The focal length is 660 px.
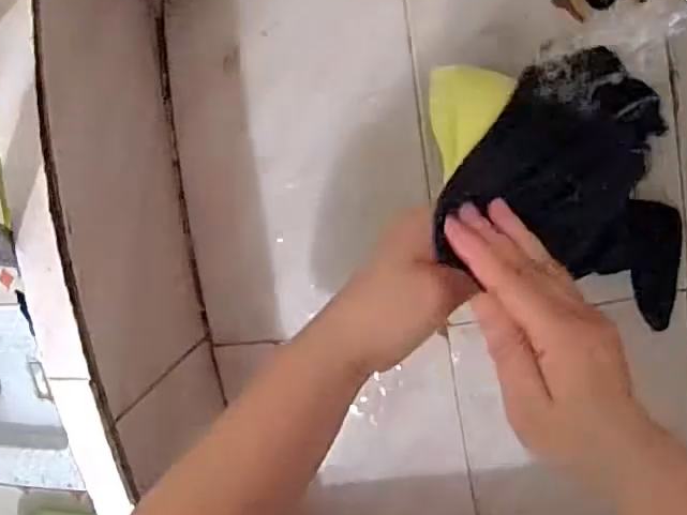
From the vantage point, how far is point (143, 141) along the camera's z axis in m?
0.483

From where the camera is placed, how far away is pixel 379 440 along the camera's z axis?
0.809 metres

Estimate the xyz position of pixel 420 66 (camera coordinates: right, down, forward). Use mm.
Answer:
(56, -144, 480)

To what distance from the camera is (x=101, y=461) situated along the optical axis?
0.397 m

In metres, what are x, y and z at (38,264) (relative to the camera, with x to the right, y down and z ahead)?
(-0.188, 0.010, 0.373)

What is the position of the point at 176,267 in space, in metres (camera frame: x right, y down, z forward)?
(-0.134, 0.010, 0.518)

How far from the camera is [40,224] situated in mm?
364

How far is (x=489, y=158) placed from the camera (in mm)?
328

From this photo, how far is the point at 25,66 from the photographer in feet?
1.134

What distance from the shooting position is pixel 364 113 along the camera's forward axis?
496 mm

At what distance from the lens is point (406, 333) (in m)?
0.321

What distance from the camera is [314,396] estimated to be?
1.036ft
